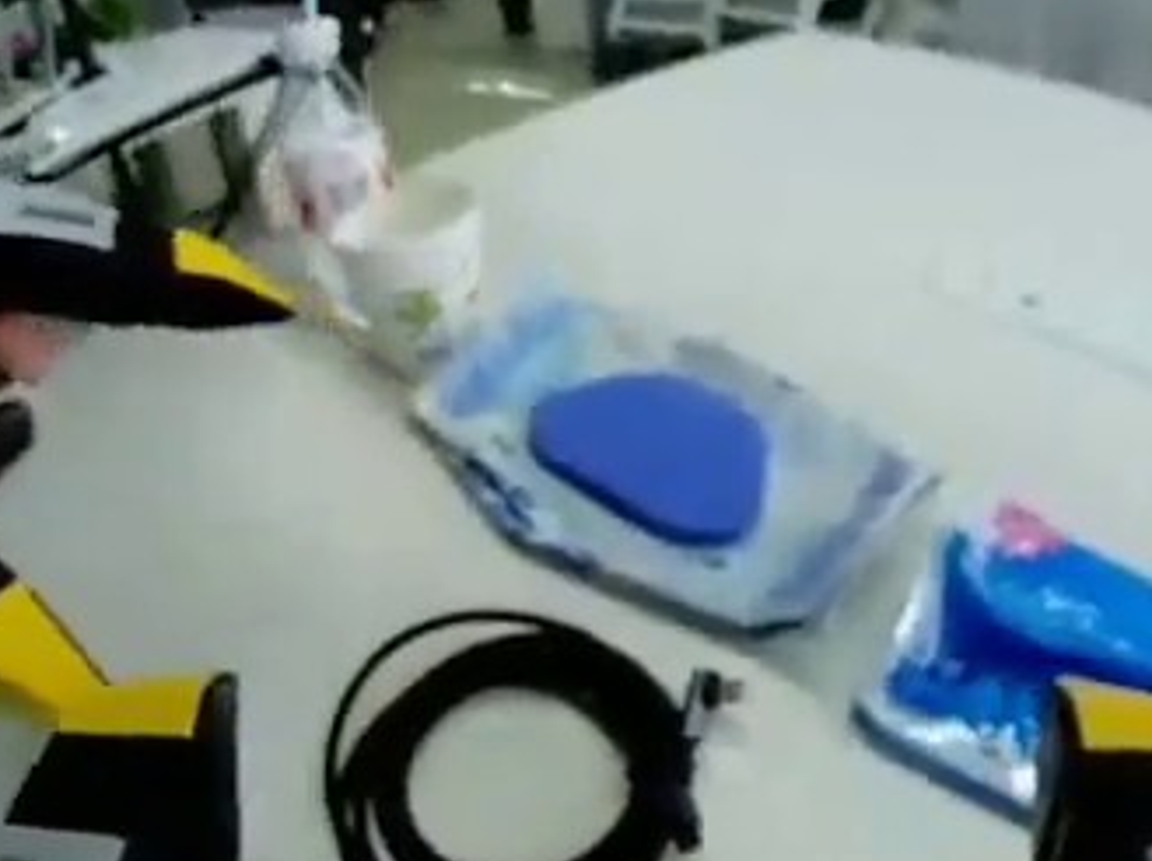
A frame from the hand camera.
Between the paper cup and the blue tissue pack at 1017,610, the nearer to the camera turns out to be the blue tissue pack.
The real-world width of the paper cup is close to 3 inches.
